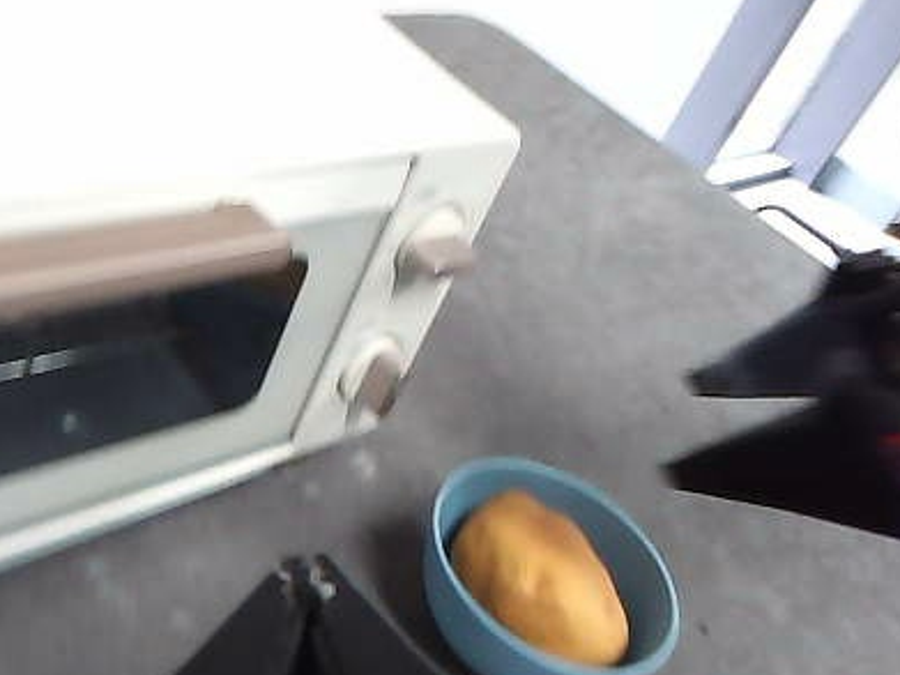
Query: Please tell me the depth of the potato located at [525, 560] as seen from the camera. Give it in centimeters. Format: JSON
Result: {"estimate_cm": 47.7}
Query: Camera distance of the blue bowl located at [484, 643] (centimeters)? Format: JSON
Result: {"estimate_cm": 45.9}
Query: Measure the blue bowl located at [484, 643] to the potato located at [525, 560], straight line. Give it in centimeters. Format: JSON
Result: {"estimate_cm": 4.4}
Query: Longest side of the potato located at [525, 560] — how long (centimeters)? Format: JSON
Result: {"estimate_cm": 9.0}
